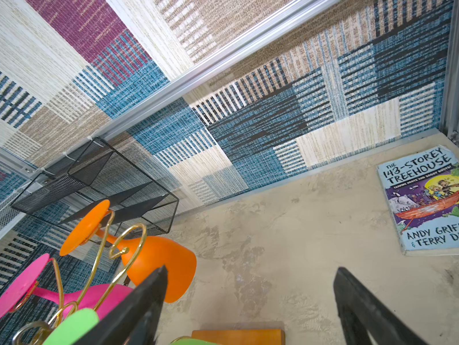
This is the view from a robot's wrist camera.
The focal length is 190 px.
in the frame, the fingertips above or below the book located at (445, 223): Below.
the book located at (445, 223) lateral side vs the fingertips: Right.
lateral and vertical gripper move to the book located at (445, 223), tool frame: Right 33.7 centimetres and down 13.7 centimetres.
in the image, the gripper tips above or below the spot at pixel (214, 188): Below.
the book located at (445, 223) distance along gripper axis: 19.1 centimetres.
